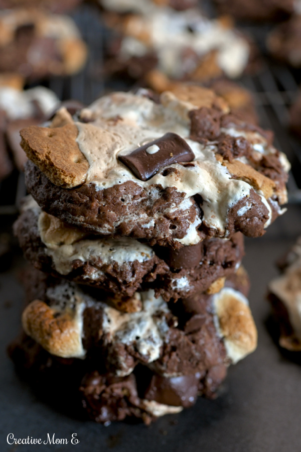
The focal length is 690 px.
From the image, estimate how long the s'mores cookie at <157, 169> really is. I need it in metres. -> About 0.075 metres, I think.
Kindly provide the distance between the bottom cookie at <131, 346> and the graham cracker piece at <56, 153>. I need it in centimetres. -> Looks like 7.0 centimetres.
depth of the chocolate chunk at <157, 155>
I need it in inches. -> The depth is 7.9 inches.
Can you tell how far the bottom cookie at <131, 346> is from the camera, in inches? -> Looks like 8.9 inches.
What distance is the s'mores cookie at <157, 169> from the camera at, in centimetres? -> 20.0 centimetres, roughly.
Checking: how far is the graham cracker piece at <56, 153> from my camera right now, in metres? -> Around 0.197 metres.
